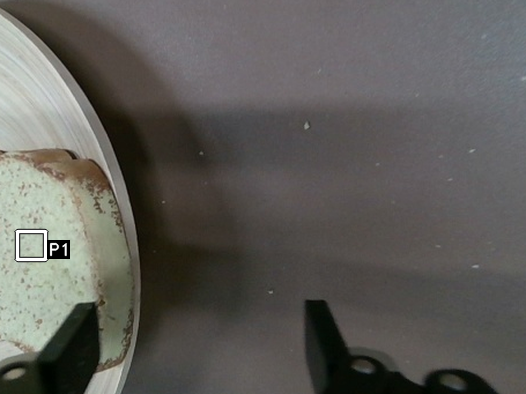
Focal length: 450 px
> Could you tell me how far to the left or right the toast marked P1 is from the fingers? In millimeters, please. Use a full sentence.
Compared with the fingertips, the toast marked P1 sits off to the side by 88mm to the left.
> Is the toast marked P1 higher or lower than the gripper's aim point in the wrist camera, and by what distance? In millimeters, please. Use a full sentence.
In the gripper's frame, the toast marked P1's up/down displacement from the approach line is 7mm up.
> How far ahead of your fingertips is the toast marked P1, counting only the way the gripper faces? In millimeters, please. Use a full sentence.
To be level with the toast marked P1, the gripper must still advance 62mm.
